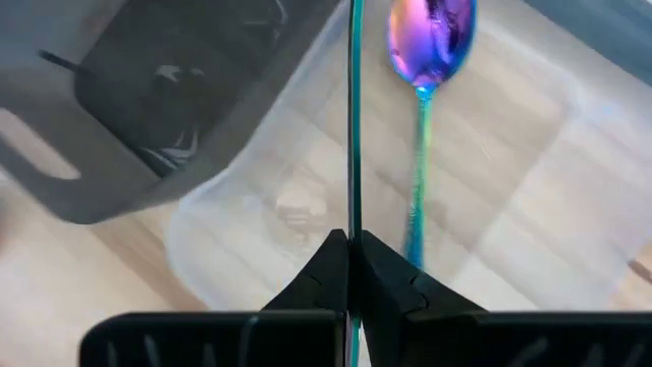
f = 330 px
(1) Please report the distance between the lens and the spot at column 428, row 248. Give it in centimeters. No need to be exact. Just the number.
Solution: 19
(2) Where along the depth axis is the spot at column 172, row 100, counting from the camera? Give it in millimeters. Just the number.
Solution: 212
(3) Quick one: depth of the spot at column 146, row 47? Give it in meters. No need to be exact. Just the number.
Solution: 0.21
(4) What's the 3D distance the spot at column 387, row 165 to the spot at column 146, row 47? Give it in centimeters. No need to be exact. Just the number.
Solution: 17
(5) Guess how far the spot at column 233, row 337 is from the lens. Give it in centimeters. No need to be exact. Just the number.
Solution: 4
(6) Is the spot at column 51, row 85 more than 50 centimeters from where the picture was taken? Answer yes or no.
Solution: no
